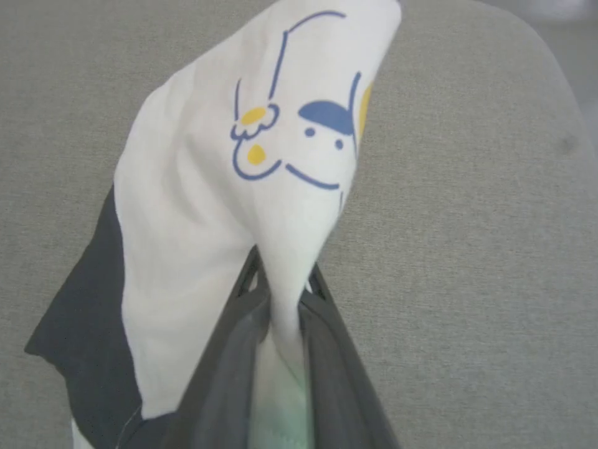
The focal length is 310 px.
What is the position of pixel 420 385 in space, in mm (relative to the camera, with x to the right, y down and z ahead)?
(66, 88, 173)

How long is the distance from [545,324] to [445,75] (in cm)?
19.5

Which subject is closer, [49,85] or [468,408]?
[468,408]

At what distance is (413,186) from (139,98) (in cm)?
20.9

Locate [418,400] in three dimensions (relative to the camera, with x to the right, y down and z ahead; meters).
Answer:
(0.064, 0.095, 0.171)

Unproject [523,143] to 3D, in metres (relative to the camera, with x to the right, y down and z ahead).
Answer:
(0.166, -0.060, 0.240)

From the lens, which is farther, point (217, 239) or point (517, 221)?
point (517, 221)

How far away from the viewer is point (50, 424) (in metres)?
0.151

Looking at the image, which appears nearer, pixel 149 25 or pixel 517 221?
pixel 517 221

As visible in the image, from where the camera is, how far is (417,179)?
0.216 meters

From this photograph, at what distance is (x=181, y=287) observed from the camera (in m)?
0.125

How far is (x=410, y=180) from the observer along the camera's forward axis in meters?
0.215

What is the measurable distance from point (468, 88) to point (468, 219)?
0.393 ft

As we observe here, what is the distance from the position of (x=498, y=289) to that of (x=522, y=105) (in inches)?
6.23

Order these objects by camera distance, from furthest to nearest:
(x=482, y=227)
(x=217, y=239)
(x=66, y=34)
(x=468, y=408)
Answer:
(x=66, y=34)
(x=482, y=227)
(x=468, y=408)
(x=217, y=239)

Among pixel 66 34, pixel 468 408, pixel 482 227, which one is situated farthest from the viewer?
pixel 66 34

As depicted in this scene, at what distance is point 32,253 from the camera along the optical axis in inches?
6.85

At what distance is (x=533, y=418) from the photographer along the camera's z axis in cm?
17.5

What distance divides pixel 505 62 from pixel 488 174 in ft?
0.428

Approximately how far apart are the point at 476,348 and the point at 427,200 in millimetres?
92

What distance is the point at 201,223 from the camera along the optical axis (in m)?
0.123

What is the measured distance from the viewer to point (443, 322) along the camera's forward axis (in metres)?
0.184

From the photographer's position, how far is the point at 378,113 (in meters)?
0.235
